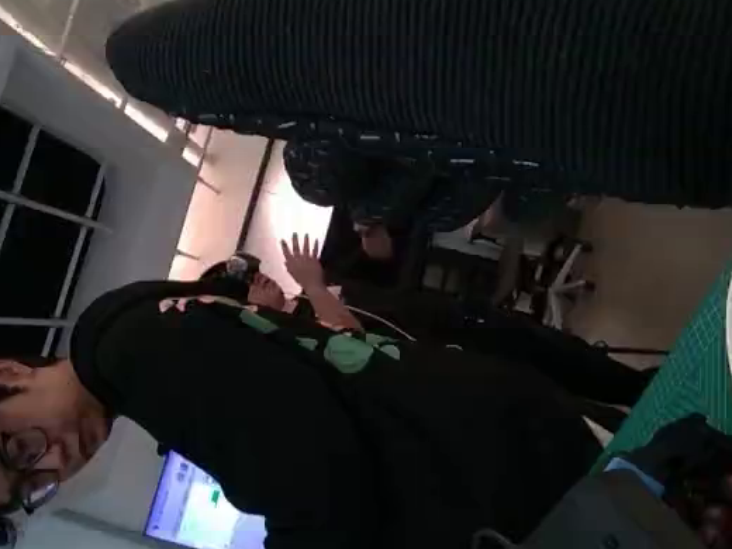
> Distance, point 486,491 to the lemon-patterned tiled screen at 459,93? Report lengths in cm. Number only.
not in the image
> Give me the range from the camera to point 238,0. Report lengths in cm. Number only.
8.2
